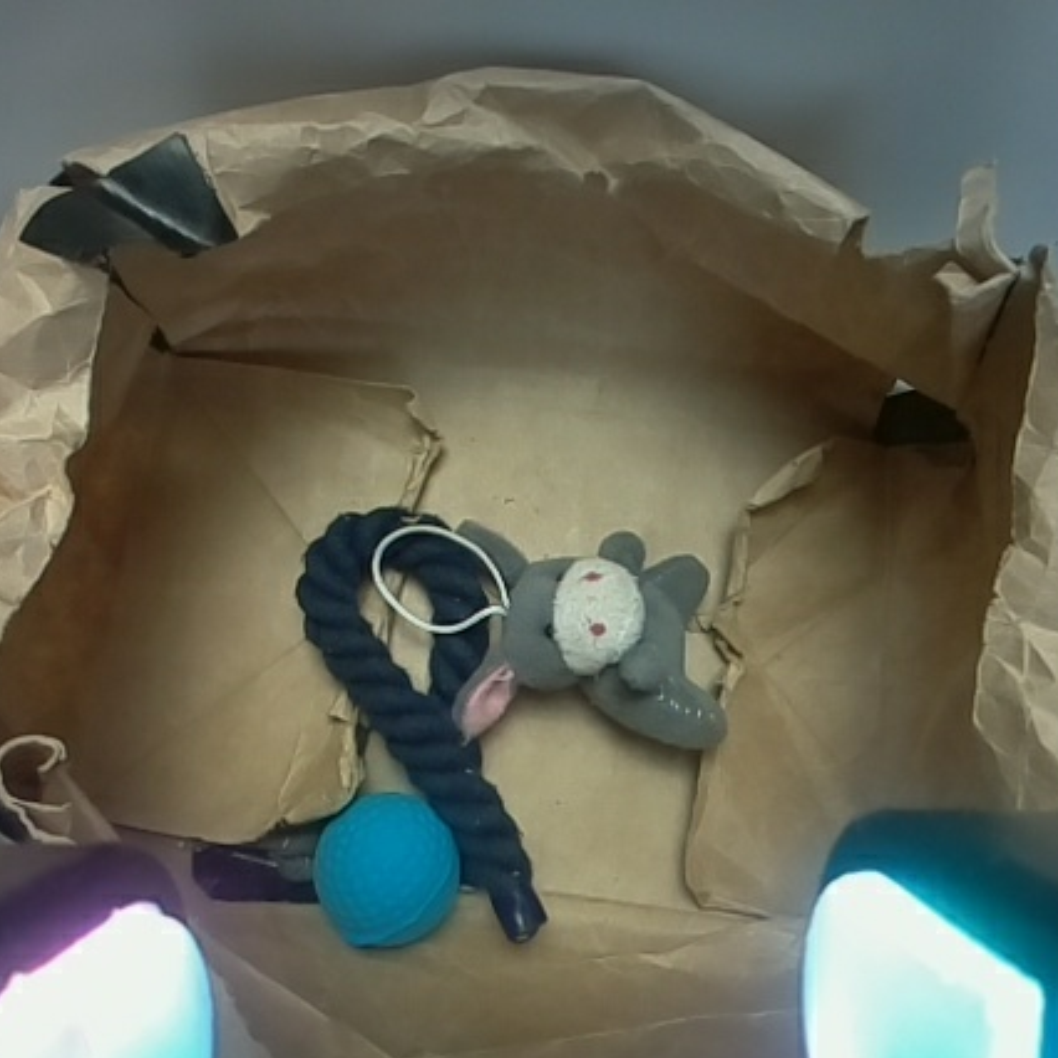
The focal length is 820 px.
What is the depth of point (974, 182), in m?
0.147
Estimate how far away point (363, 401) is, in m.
0.266
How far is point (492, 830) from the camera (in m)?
0.221
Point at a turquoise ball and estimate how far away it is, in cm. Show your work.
Pixel: (386, 870)
Endpoints: (386, 795), (386, 947)
Apparent size = 947 - 795 = 152 px
Physical size ≈ 3.9 cm
Depth = focal length × physical size / apparent size = 820 × 3.9 / 152 = 21.0 cm
